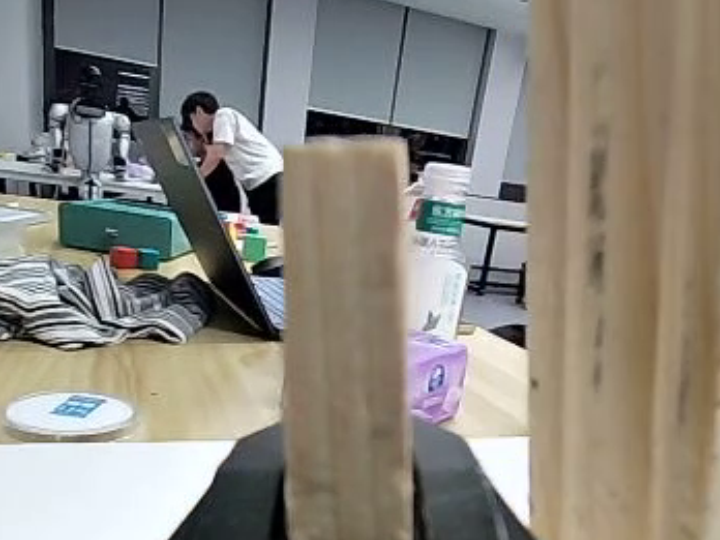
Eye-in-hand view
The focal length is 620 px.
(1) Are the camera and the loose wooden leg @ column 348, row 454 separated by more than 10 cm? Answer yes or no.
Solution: No
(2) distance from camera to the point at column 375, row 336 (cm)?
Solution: 6.2 cm
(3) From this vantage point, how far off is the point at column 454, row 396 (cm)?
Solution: 51.7 cm
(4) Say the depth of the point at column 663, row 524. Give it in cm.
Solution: 8.2 cm
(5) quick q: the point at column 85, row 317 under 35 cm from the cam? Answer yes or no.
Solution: No
